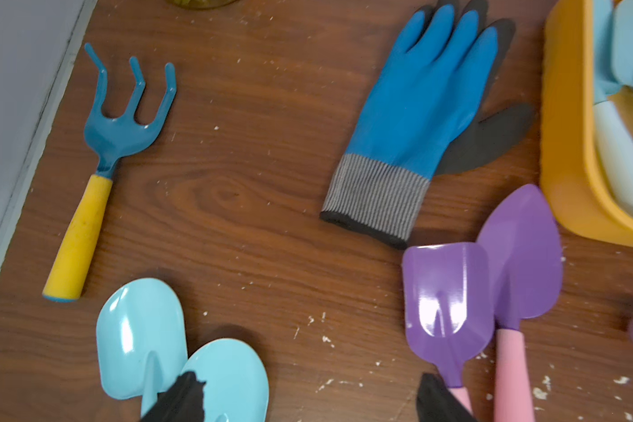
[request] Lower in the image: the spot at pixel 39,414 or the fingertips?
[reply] The spot at pixel 39,414 is lower in the image.
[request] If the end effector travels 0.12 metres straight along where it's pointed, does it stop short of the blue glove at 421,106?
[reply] yep
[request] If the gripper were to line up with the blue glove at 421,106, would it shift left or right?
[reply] From what I can see, right.
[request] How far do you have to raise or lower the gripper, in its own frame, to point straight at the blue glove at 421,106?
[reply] Shift 0.04 metres up to line up.
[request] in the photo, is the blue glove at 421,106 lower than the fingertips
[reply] Nope.
